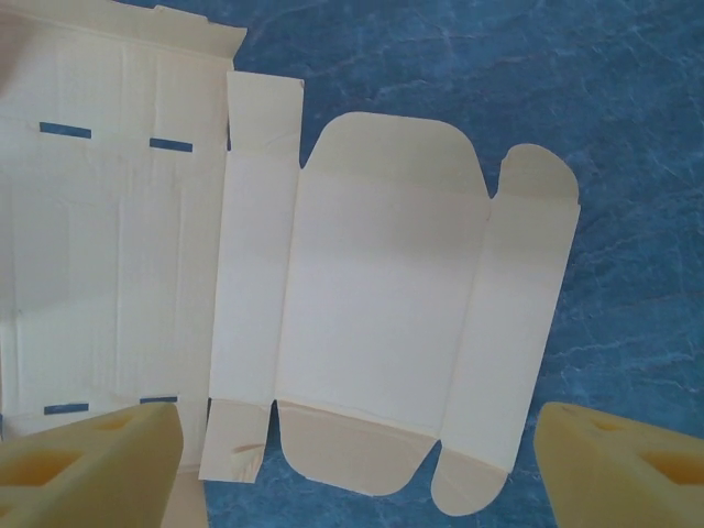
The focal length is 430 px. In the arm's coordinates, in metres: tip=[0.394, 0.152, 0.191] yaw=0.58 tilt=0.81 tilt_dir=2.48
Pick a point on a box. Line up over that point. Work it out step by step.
Box: at (358, 288)
Where the gripper would land: (449, 404)
Gap right in the picture ≈ -0.043 m
Gap up in the picture ≈ 0.063 m
Picture right, in the arm's axes = (cos(yaw), sin(yaw)) = (cos(0.58), sin(0.58)) = (0.836, 0.548)
Picture up, in the arm's axes = (-sin(yaw), cos(yaw)) = (-0.548, 0.836)
Move = gap right × picture right + gap up × picture up = -0.043 × (0.836, 0.548) + 0.063 × (-0.548, 0.836) = (-0.070, 0.029) m
New position = tip + move = (0.394, 0.152) + (-0.070, 0.029) = (0.324, 0.181) m
Distance to move = √((-0.070)² + 0.029²) = 0.076 m
Lined up before moving (within 0.02 m)? 0.076 ≥ 0.02, so no
